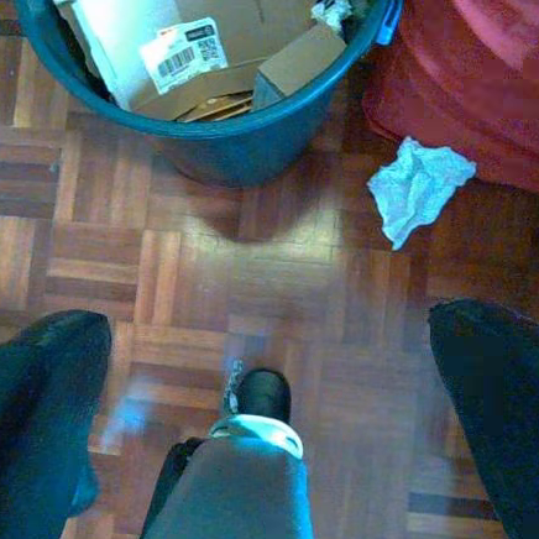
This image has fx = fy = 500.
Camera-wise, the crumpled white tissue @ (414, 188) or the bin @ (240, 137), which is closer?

The bin.

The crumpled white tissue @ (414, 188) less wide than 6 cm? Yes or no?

No.

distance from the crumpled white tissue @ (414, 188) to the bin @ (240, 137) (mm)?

About 287 mm.

